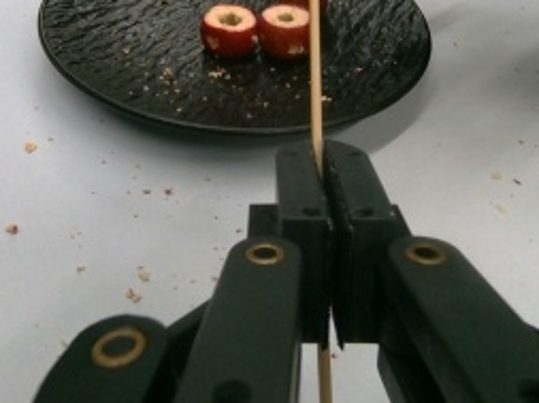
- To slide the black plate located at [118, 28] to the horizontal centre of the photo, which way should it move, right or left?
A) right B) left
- A
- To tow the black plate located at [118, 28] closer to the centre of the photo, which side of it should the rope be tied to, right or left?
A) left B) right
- B
